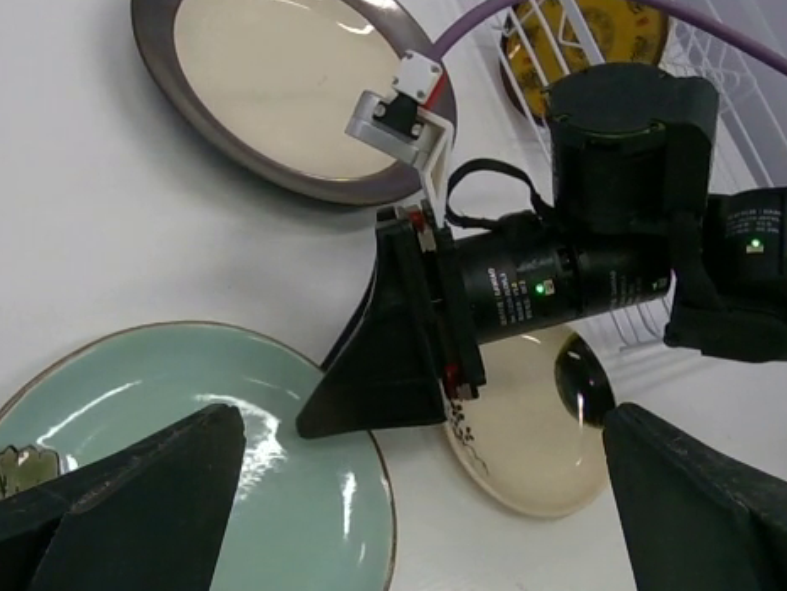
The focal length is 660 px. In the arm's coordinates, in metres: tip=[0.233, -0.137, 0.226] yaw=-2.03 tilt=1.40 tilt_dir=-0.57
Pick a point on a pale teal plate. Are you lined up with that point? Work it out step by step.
Pale teal plate: pixel (303, 573)
Where the gripper would land if lowered vertically: (211, 555)
Gap right in the image ≈ 0.046 m
Gap up in the image ≈ -0.006 m
Image right, in the arm's axes = (cos(yaw), sin(yaw)) = (cos(-2.03), sin(-2.03)) = (-0.443, -0.896)
Image up, in the arm's axes = (-sin(yaw), cos(yaw)) = (0.896, -0.443)
Move = gap right · image right + gap up · image up = 0.046 · (-0.443, -0.896) + (-0.006) · (0.896, -0.443) = (-0.026, -0.039) m
Goal = tip + move = (0.233, -0.137) + (-0.026, -0.039) = (0.207, -0.176) m
Distance to move = √((-0.026)² + (-0.039)²) = 0.047 m
Lined up (within 0.02 m)? 0.047 ≥ 0.02, so no
